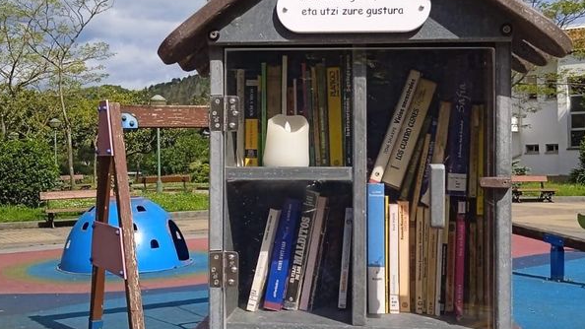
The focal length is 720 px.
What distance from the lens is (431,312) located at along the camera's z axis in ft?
7.86

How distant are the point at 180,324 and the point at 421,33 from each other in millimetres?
4934

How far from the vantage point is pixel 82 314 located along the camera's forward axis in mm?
7038

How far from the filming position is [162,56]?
7.75ft

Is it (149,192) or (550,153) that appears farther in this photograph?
(550,153)

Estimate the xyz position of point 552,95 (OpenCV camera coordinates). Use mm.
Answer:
(11650, -3132, 32741)

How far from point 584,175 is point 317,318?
27.9 m

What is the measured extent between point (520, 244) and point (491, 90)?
1091 centimetres

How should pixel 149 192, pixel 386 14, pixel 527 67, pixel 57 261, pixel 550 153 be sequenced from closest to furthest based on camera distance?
1. pixel 386 14
2. pixel 527 67
3. pixel 57 261
4. pixel 149 192
5. pixel 550 153

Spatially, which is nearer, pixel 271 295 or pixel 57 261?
pixel 271 295

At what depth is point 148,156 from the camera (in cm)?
3923

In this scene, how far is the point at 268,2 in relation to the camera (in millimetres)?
2248

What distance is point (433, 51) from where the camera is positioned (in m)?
2.34

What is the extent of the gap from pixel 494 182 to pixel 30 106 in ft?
114

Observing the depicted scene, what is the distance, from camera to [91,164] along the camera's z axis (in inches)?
1740

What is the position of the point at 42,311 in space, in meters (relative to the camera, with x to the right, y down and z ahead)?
(-2.53, 1.49, 7.19)

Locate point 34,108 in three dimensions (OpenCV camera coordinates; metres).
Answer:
(-12.56, -2.71, 34.33)

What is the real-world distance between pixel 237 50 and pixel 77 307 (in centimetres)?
574

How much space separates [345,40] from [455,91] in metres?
0.43

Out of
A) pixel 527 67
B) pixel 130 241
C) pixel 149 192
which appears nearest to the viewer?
pixel 527 67

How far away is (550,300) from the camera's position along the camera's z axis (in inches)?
298

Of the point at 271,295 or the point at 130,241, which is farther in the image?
the point at 130,241

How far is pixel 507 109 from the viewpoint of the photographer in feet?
7.17
